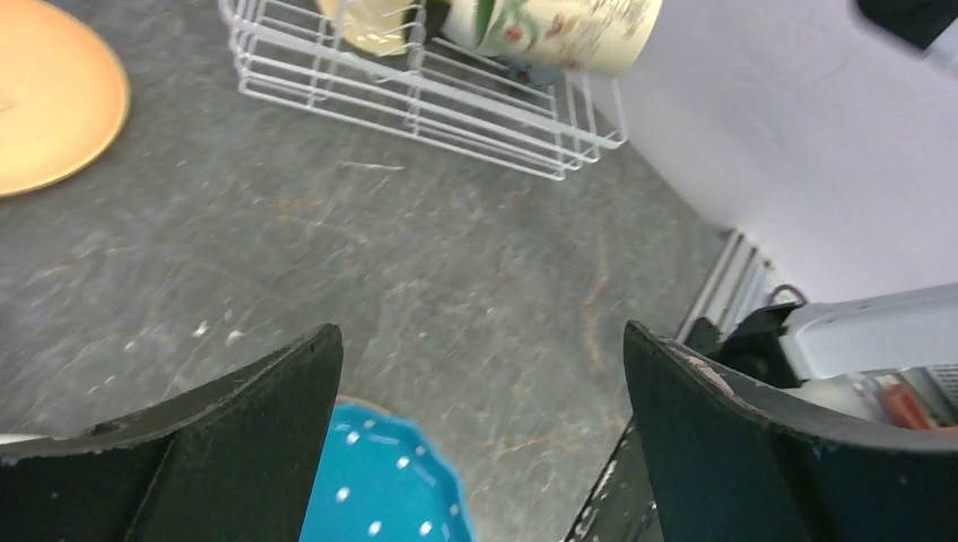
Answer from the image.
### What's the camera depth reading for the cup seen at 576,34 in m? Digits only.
0.338

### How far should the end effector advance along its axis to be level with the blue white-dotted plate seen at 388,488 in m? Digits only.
0.027

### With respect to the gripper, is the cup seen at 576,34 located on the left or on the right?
right

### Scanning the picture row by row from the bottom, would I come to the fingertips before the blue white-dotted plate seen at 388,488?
no

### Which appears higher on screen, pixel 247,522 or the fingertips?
the fingertips

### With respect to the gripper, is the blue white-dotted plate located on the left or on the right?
left

